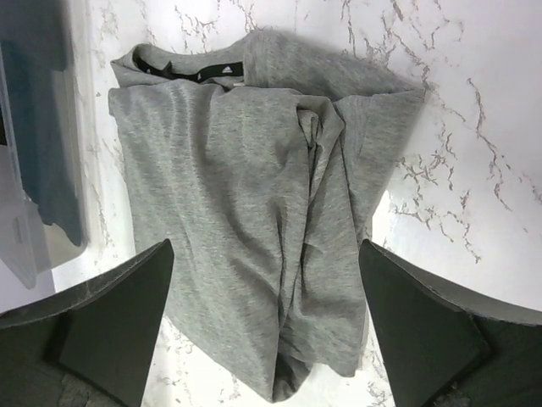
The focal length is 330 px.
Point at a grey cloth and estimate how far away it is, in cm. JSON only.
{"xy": [262, 175], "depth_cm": 21.5}
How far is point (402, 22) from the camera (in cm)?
18.2
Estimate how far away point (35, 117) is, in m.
0.485
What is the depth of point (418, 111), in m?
0.187
